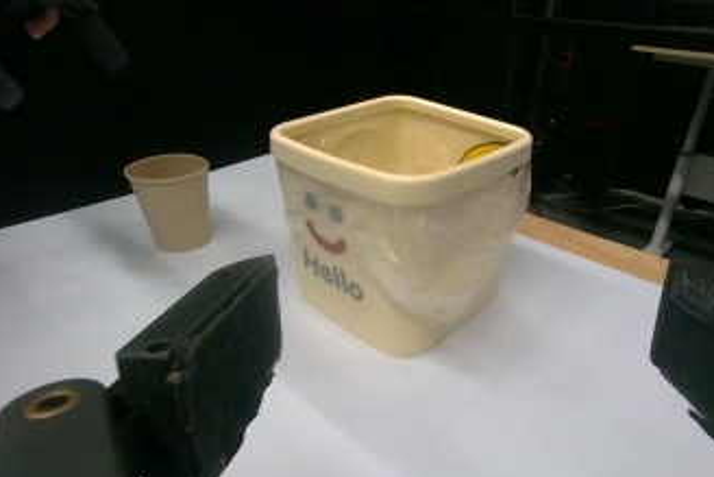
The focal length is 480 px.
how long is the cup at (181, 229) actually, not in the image ~4.0 inches.
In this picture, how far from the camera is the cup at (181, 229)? ~18.5 inches.
